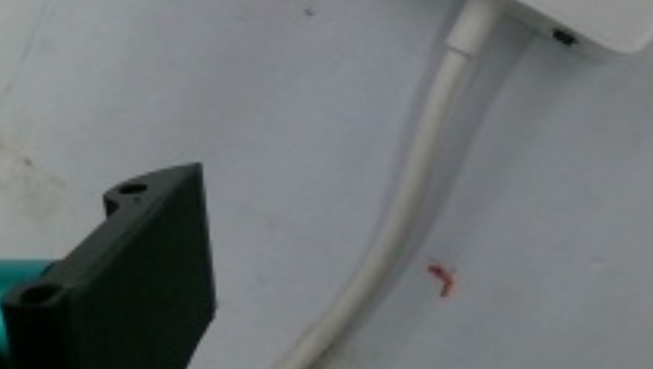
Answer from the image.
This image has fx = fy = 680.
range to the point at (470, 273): 21.1cm
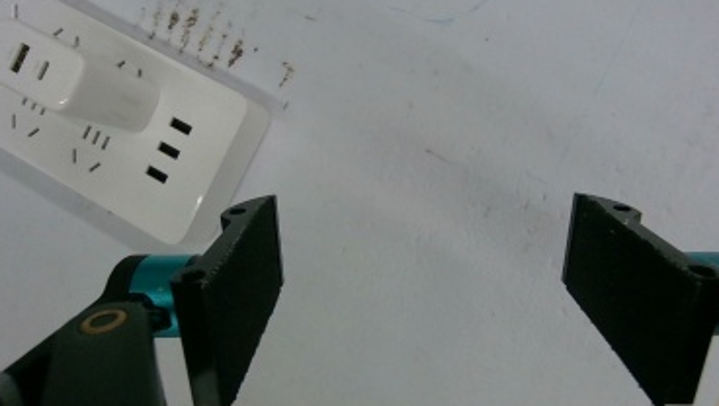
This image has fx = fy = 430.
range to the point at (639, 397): 21.0cm
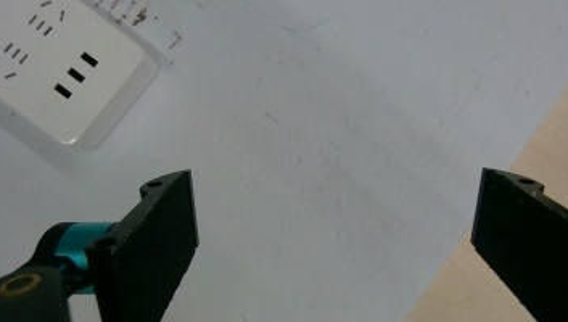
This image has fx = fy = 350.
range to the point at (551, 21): 29.5cm
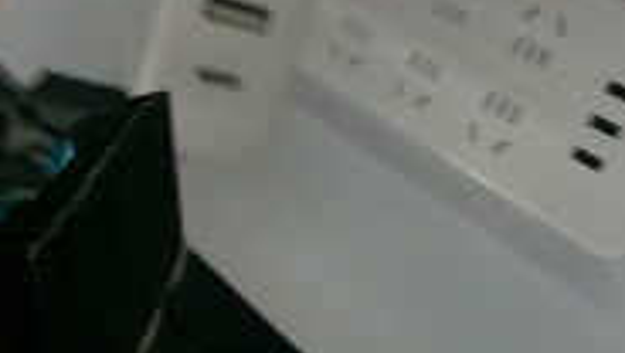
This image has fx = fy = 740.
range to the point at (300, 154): 39.1cm
